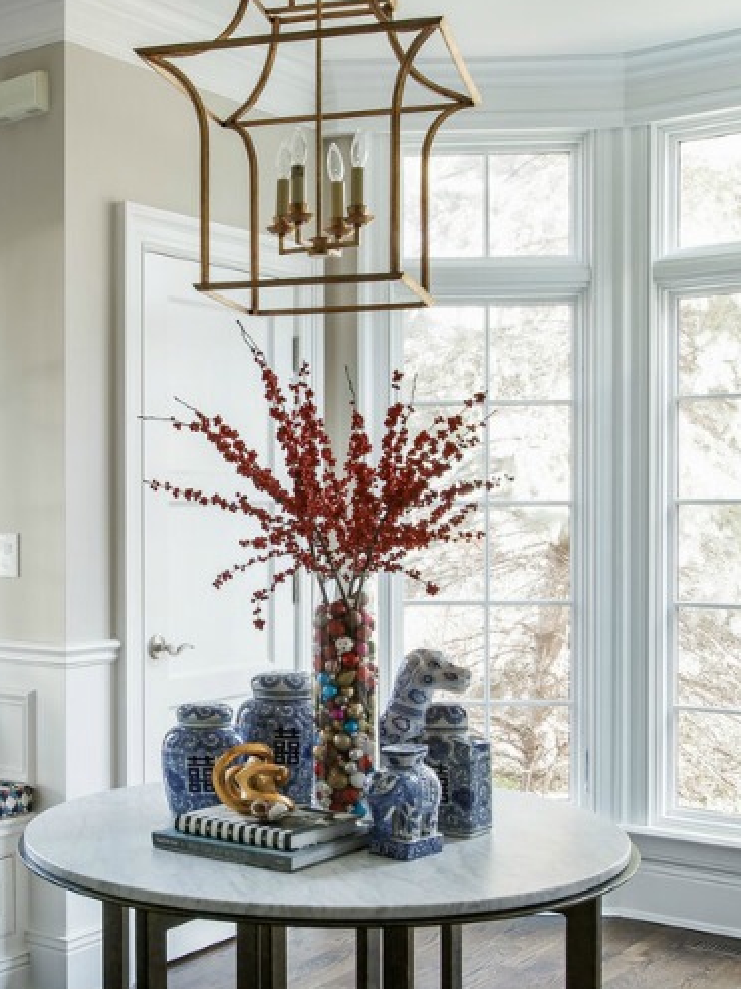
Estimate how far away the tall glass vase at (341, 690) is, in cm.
230.7
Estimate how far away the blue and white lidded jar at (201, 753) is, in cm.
234.2
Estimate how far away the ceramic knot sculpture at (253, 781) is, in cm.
223.6
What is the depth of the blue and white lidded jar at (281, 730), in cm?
234.4
